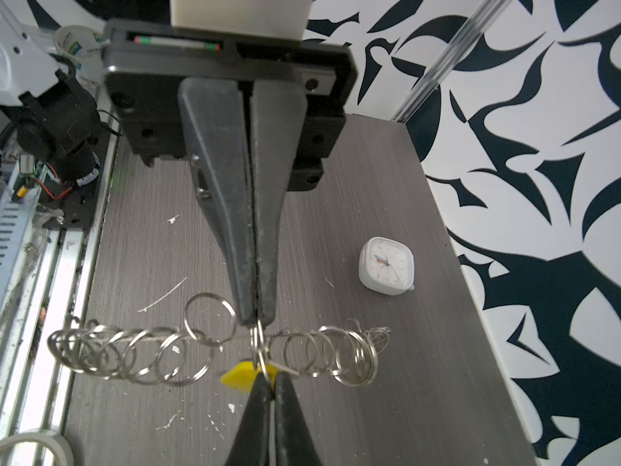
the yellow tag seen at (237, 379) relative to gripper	1 cm to the left; 1 cm up; 0 cm back.
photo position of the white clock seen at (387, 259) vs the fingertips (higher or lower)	Higher.
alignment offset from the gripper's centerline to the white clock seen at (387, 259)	22 cm to the right; 17 cm down.
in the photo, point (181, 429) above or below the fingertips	Below.
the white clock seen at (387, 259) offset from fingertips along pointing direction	35 cm.
